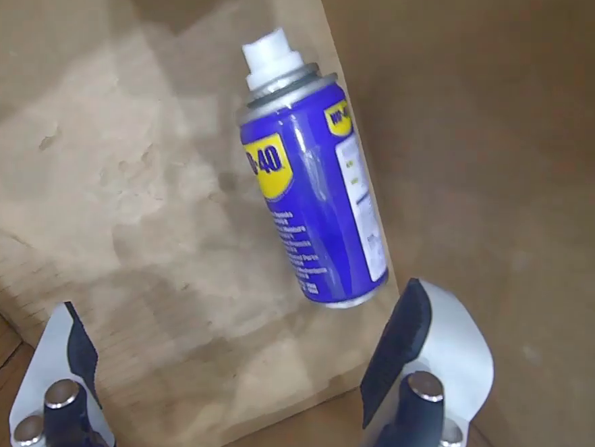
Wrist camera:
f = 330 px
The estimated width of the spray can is 4.4 cm.
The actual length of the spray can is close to 12.0 cm.
